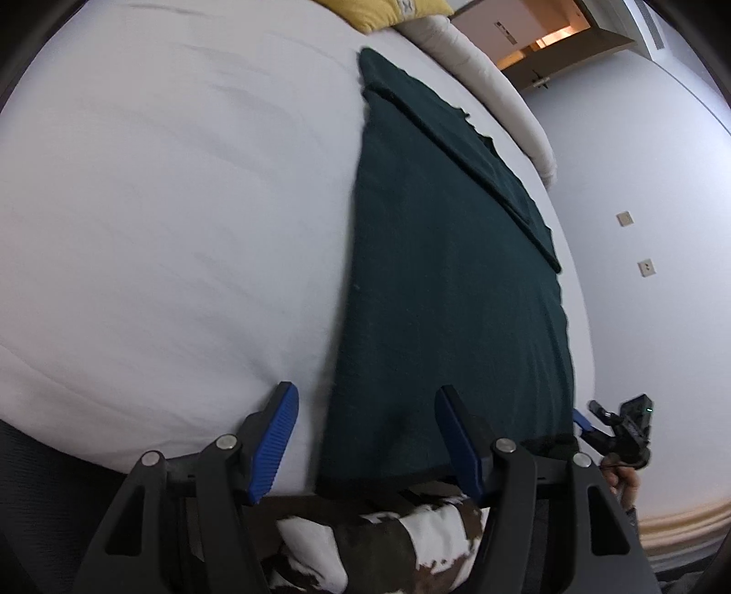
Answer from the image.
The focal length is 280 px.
| the dark green sweater located at (448, 283)/the white bed located at (182, 205) closer to camera | white bed |
| the spot at pixel (442, 166)/the spot at pixel (365, 101) closer to camera | spot at pixel (365, 101) |
| the spot at pixel (520, 267)/the spot at pixel (519, 402) closer to camera | spot at pixel (519, 402) |
| the spot at pixel (373, 96)/the spot at pixel (341, 213) closer to camera | spot at pixel (341, 213) |
| the spot at pixel (415, 170) camera depth (mm) | 208 |
| Euclidean the white bed located at (182, 205)–the spot at pixel (365, 101) (mm) | 206 |
| distance between the spot at pixel (520, 267) and the dark green sweater located at (448, 283) (mm) | 177 |
